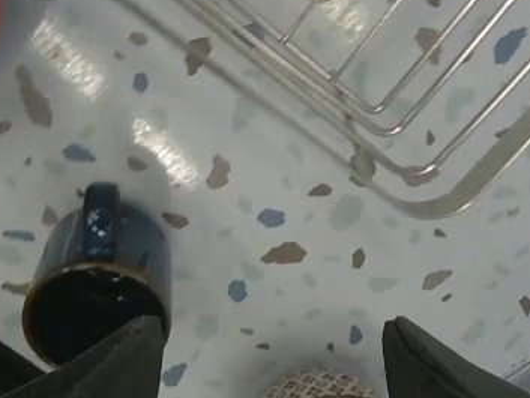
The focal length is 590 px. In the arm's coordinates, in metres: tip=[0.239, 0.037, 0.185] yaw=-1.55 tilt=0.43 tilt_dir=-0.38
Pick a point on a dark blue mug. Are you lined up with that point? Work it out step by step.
Dark blue mug: at (102, 275)
Where the gripper would land: (213, 125)
Gap right in the image ≈ -0.057 m
Gap up in the image ≈ -0.046 m
Image right, in the arm's axes = (cos(yaw), sin(yaw)) = (cos(-1.55), sin(-1.55)) = (0.021, -1.000)
Image up, in the arm's axes = (-sin(yaw), cos(yaw)) = (1.000, 0.021)
Move = gap right * image right + gap up * image up = -0.057 * (0.021, -1.000) + (-0.046) * (1.000, 0.021) = (-0.047, 0.056) m
Goal = tip + move = (0.239, 0.037) + (-0.047, 0.056) = (0.192, 0.093) m
Distance to move = sqrt((-0.047)^2 + 0.056^2) = 0.073 m
Lined up (within 0.02 m)? 0.073 >= 0.02, so no
